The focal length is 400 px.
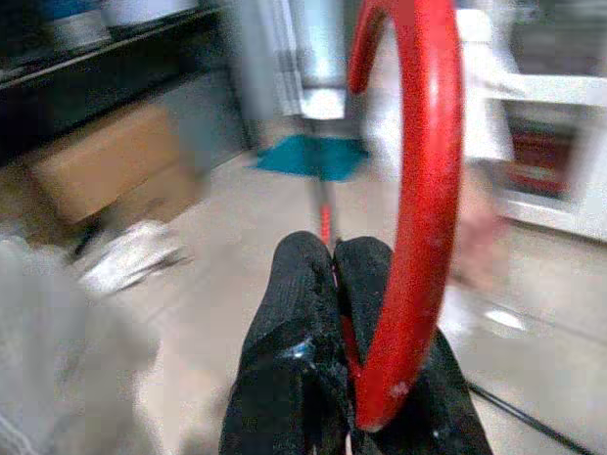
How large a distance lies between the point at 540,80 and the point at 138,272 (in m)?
1.234

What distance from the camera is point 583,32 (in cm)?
87.5

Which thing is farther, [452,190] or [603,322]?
[603,322]

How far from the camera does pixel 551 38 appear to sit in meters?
0.917

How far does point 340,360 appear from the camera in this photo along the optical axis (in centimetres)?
6.1

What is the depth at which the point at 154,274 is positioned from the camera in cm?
129.1

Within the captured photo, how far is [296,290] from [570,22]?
1.109m

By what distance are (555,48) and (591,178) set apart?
330 mm

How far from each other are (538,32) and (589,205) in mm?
441

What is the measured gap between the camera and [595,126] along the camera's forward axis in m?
0.883

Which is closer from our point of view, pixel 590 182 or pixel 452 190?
pixel 452 190

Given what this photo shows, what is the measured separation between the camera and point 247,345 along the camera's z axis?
6.4 cm

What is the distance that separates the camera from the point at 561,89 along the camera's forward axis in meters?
0.886

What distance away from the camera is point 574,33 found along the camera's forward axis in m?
0.880

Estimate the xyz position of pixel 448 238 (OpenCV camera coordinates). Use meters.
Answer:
(0.022, 0.002, 0.059)

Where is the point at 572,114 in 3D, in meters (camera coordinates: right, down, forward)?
(0.643, -0.270, 0.934)

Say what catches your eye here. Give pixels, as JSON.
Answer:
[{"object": "hook", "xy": [423, 170]}]
